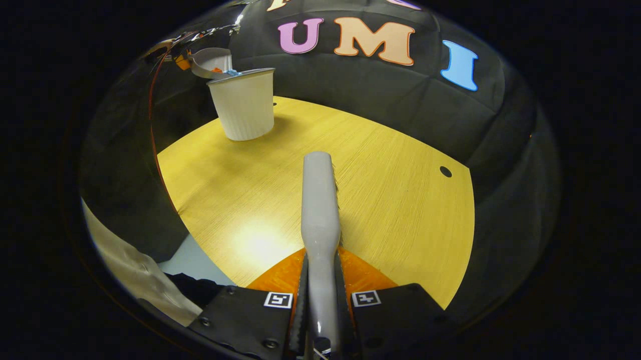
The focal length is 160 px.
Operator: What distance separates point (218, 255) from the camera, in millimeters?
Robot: Approximately 207mm
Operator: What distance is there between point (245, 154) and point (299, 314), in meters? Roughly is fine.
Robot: Approximately 0.38m
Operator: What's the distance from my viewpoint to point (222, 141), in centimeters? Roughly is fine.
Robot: Approximately 39cm
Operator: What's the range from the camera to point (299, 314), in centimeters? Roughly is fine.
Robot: Approximately 6cm
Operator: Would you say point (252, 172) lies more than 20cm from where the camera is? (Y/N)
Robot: Y
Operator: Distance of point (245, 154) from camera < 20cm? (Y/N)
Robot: N
